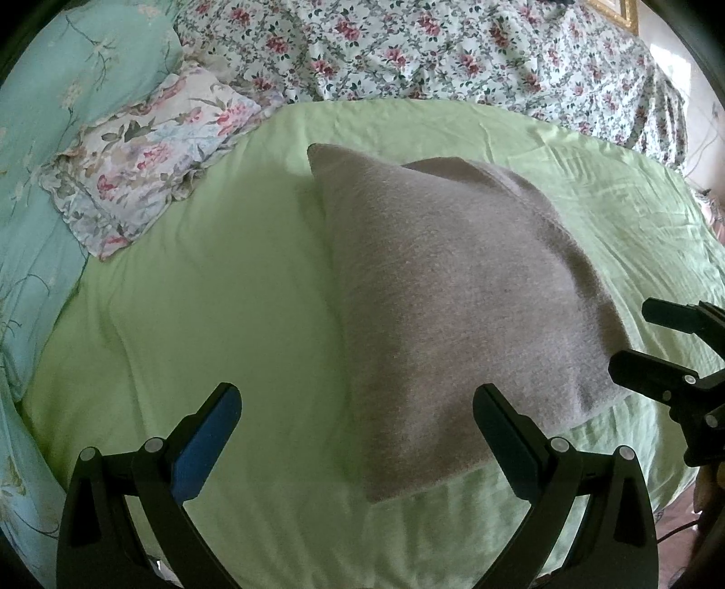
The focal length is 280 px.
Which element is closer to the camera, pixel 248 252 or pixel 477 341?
pixel 477 341

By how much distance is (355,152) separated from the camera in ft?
0.801

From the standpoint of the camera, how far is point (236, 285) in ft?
0.828

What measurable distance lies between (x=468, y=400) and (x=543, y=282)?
103mm

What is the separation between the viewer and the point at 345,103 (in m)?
0.439

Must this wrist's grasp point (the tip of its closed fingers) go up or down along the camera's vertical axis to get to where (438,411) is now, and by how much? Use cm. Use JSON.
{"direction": "down", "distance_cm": 2.3}

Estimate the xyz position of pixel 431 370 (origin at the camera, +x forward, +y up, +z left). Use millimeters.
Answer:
(142, -36, -40)

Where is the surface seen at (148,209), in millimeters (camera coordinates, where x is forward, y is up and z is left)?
(319, 142, 316)

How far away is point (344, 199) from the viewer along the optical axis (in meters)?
0.211

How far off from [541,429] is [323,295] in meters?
0.195

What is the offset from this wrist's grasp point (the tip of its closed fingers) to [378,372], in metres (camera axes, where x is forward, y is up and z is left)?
(0.013, -0.002, -0.012)

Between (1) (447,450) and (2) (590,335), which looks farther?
(2) (590,335)

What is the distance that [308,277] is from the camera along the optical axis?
0.248 m

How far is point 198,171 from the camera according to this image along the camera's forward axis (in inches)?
14.51

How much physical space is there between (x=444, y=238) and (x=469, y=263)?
0.89 inches

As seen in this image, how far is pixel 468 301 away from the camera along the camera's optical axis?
155 millimetres

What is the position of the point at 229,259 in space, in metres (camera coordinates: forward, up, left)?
(0.273, 0.046, 0.135)

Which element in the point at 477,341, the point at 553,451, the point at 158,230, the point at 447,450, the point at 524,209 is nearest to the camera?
the point at 553,451

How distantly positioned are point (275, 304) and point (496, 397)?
0.191 m

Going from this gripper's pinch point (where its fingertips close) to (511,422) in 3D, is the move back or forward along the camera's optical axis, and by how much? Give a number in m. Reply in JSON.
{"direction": "back", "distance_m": 0.050}

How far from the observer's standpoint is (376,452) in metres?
0.128

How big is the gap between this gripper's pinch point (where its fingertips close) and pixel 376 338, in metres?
0.028

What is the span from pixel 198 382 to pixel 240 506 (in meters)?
0.106

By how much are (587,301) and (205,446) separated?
0.257m

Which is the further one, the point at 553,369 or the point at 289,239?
the point at 289,239

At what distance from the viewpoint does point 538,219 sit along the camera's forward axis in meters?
0.196

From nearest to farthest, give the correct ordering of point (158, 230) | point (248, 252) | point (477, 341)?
1. point (477, 341)
2. point (248, 252)
3. point (158, 230)
